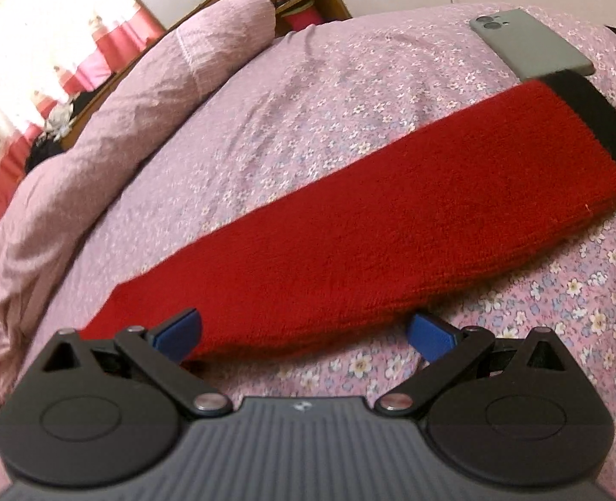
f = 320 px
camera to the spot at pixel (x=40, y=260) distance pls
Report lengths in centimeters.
52.5 centimeters.
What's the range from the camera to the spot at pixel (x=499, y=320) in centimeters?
12.8 centimeters.
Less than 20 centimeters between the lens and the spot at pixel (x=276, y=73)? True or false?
False.
